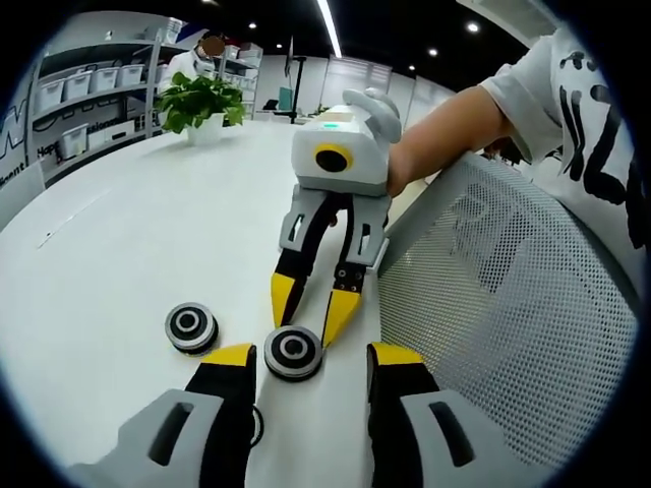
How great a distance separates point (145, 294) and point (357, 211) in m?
0.217

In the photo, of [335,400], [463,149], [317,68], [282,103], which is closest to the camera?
[335,400]

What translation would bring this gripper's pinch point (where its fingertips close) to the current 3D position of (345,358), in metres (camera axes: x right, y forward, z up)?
(0.018, 0.042, -0.032)

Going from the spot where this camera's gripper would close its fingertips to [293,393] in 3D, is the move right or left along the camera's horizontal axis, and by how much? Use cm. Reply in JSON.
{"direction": "left", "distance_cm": 2.2}

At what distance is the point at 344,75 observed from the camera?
3.997 metres

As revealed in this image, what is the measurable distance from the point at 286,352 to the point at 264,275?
9.9 centimetres

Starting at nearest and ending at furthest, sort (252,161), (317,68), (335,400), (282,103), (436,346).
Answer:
1. (335,400)
2. (436,346)
3. (252,161)
4. (282,103)
5. (317,68)

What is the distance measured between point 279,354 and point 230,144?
0.783 meters

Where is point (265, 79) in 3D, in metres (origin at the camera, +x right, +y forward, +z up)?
(-1.238, 3.799, 3.895)

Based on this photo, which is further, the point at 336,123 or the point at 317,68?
the point at 317,68

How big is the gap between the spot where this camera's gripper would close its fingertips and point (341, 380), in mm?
52

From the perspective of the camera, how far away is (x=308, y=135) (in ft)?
0.429

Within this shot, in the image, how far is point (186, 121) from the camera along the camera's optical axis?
0.560m

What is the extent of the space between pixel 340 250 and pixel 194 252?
18.0 cm

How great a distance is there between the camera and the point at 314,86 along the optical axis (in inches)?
165.08

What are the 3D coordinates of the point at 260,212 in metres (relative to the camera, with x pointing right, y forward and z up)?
(-0.089, 0.318, 0.052)

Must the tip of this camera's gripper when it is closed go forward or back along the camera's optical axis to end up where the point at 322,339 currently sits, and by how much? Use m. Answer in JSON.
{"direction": "forward", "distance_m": 0.040}

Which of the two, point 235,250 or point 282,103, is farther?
point 282,103

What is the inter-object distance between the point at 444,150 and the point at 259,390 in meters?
0.314

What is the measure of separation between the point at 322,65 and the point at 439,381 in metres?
5.896

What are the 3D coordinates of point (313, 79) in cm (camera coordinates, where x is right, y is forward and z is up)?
(-13.1, 410.1, 407.5)

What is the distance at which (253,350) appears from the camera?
100 mm

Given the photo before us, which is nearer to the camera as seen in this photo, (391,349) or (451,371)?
(391,349)

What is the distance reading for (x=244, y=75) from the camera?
10.250 ft

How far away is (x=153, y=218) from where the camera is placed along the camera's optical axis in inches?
10.17

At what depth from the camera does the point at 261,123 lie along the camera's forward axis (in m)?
1.428

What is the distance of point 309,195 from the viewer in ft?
0.617
